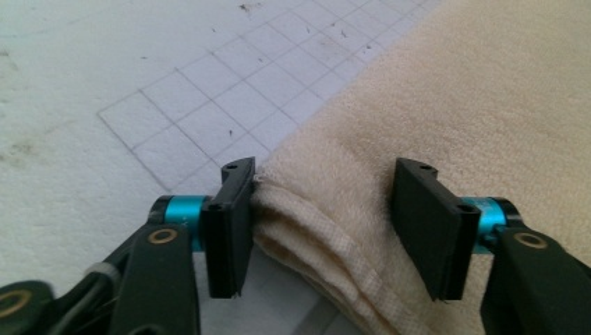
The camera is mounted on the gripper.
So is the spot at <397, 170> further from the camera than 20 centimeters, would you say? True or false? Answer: False.
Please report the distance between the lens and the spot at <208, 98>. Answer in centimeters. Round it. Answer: 13
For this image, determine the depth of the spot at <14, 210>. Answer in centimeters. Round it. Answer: 10
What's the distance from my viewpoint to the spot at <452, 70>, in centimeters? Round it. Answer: 16
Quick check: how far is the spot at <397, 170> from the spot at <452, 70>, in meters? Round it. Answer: 0.10
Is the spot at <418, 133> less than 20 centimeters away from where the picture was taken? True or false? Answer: True.
